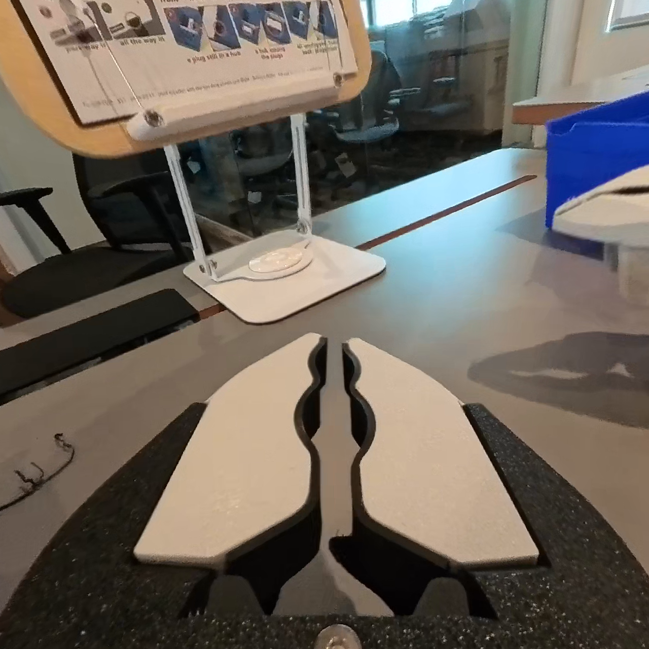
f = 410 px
(1) Which of the white stand at (288, 285) and the thin dark wiry scrap at (24, 496) is at the front, depth-wise?
Solution: the thin dark wiry scrap
(2) In terms of distance to the camera, which is greater: the grey table at (436, 331) or the surface at (382, 134)?
Solution: the surface at (382, 134)
(3) Of the surface at (641, 96) and the surface at (365, 557), which sits deeper in the scene?
Solution: the surface at (641, 96)
